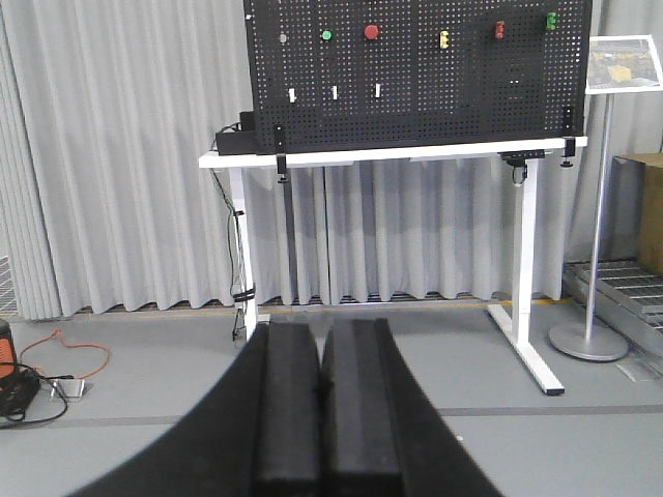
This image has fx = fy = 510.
Question: How far away does the spot at pixel (498,30) sit from the point where this was shot?
Answer: 144 centimeters.

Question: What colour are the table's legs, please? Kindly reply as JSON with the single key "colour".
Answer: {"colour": "white"}

Question: What is the distance between the camera and the pegboard at pixel (413,93)?
Answer: 151 centimeters.

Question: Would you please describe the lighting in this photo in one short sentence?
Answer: The scene is lit brightly and fairly evenly.

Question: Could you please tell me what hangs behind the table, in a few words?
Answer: A pleated, light grey curtain.

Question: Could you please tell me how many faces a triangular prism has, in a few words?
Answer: Five faces.

